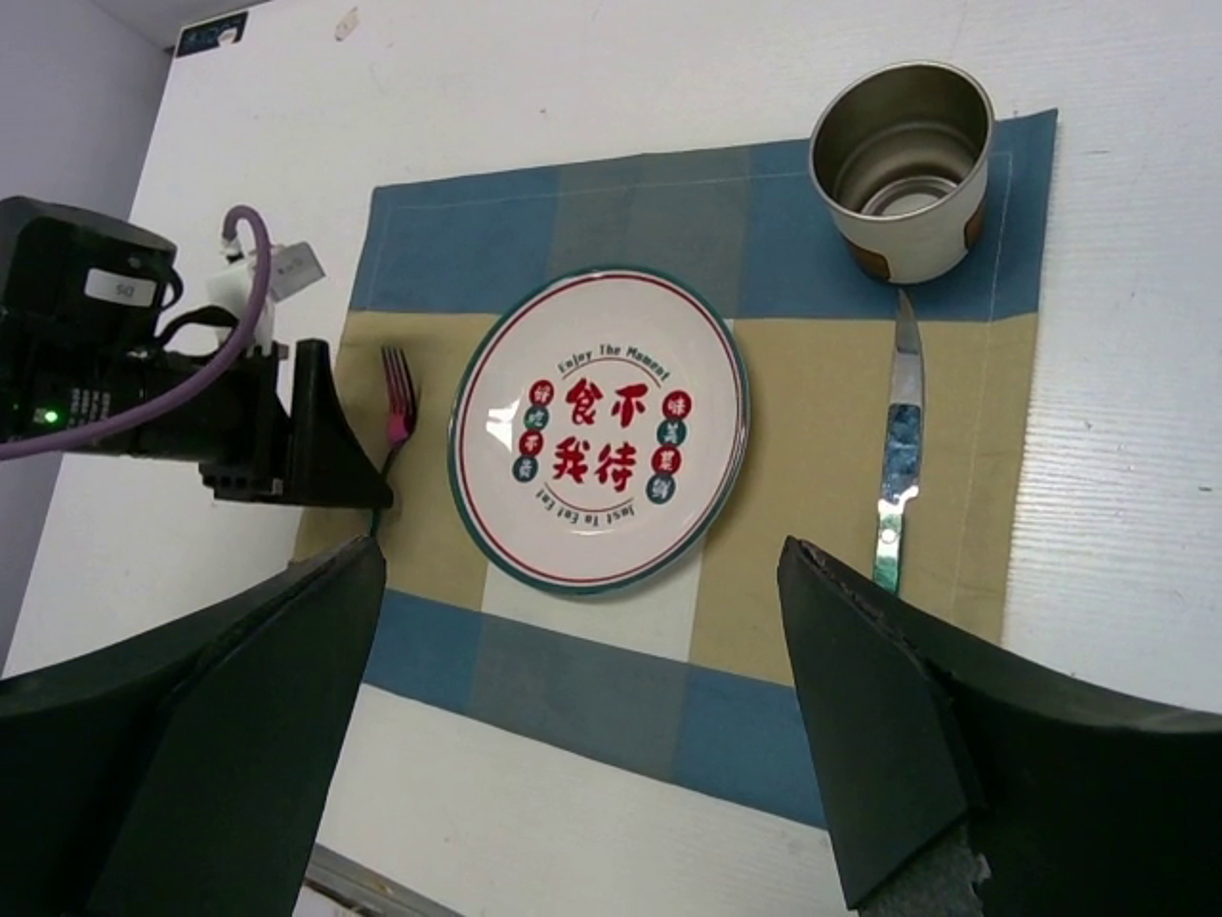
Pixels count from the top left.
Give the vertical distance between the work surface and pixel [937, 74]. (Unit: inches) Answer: 3.0
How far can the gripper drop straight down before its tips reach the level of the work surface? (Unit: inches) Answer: 10.5
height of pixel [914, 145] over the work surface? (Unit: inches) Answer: 1.2
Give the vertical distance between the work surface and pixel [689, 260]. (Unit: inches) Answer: 0.0
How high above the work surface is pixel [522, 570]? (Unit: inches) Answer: 0.8
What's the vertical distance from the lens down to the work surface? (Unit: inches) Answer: 15.6
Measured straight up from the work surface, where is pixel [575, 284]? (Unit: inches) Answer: 0.7
